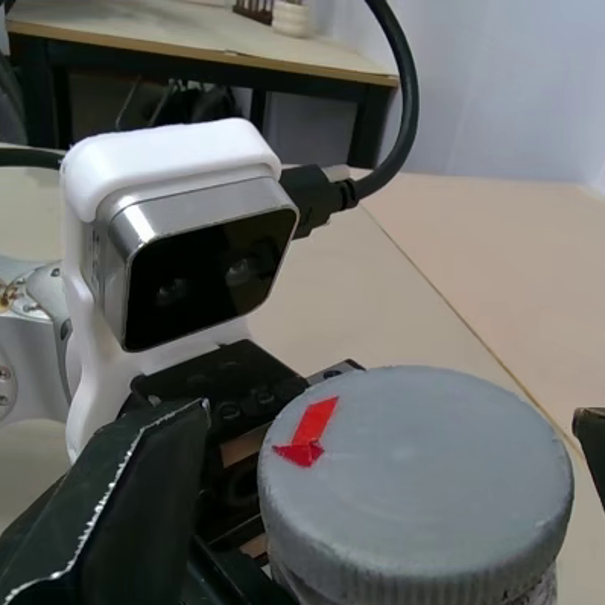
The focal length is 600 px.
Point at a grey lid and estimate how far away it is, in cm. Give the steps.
Position in the image: (429, 513)
Endpoints: (260, 491), (572, 491)
Size in pixels = 572 − 260 = 312 px
Actual size ≈ 4.4 cm
Distance = focal length × actual size ÷ size in pixels = 600 × 4.4 ÷ 312 = 8.5 cm
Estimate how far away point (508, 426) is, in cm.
9.3
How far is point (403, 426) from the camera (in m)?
0.09
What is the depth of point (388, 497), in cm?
8.1
